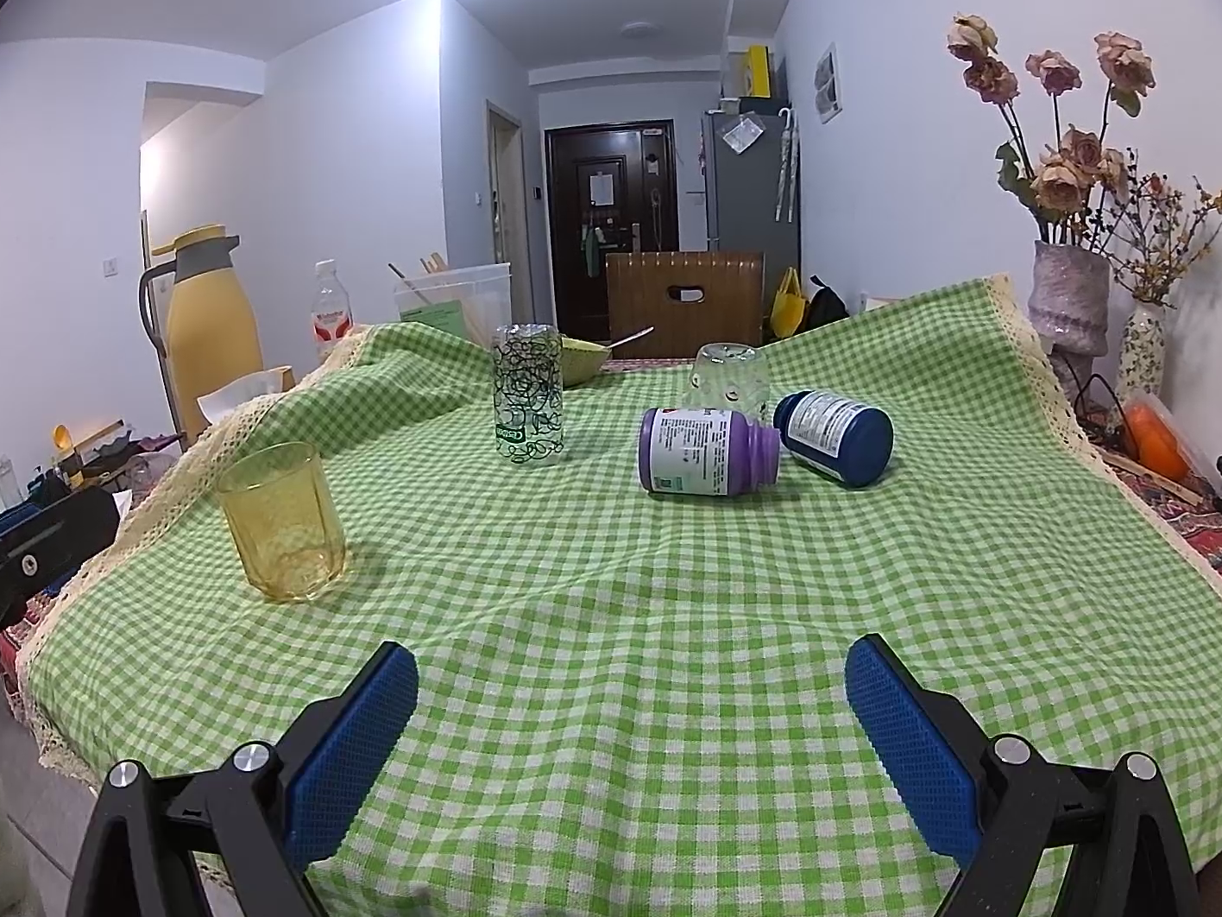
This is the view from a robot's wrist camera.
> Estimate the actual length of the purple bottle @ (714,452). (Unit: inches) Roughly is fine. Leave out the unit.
4
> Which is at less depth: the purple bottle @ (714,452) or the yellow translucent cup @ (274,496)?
yellow translucent cup
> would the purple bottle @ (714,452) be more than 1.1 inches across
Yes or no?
Yes
